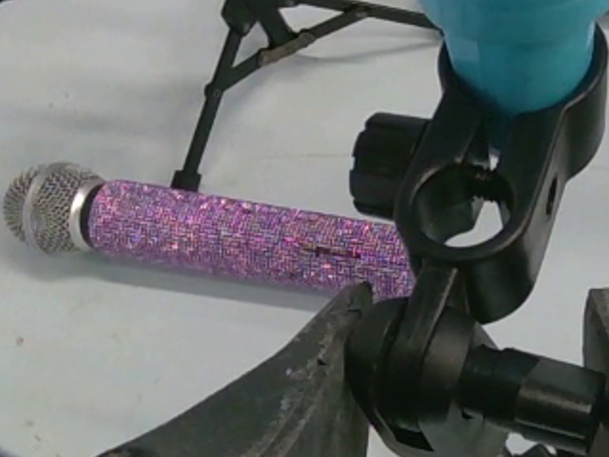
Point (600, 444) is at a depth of 11 cm.
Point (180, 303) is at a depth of 46 cm.
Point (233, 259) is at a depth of 43 cm.
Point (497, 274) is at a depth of 11 cm.
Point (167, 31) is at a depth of 56 cm.
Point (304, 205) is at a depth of 46 cm.
